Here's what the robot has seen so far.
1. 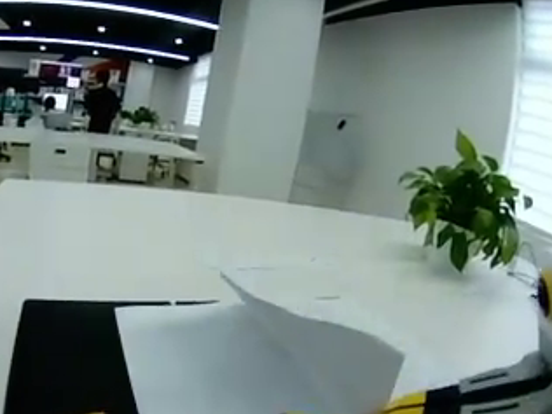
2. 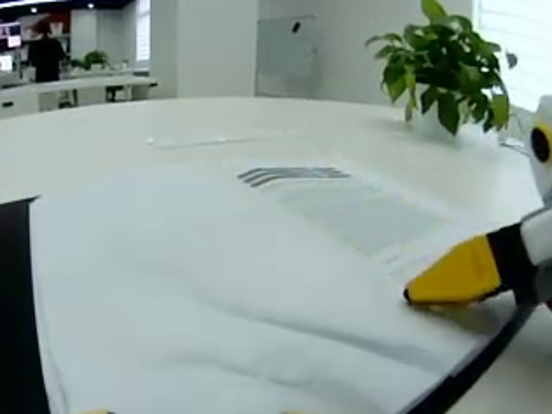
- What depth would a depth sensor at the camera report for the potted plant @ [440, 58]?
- 0.8 metres.
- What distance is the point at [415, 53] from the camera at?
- 0.8 metres.
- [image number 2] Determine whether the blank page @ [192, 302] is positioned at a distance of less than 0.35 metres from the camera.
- Yes.
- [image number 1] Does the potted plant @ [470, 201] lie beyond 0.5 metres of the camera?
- Yes.
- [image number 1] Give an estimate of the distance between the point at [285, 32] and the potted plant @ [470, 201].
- 2.6 metres.
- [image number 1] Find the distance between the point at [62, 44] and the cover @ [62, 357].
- 7.1 metres.
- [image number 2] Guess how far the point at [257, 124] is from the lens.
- 0.7 metres.
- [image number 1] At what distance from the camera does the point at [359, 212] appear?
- 3.5 metres.
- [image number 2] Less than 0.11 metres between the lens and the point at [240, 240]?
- No.
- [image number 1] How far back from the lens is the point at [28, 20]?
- 4.8 metres.
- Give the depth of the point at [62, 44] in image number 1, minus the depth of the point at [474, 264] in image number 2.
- 5.3 metres.
